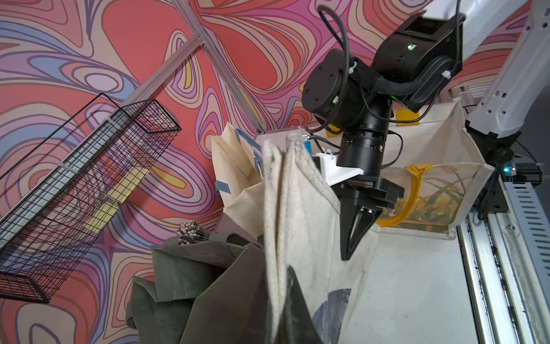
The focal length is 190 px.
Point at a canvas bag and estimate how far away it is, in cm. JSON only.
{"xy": [442, 171], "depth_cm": 29.5}
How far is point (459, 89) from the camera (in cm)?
61.5
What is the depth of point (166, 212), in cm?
62.4
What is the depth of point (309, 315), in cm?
6.5
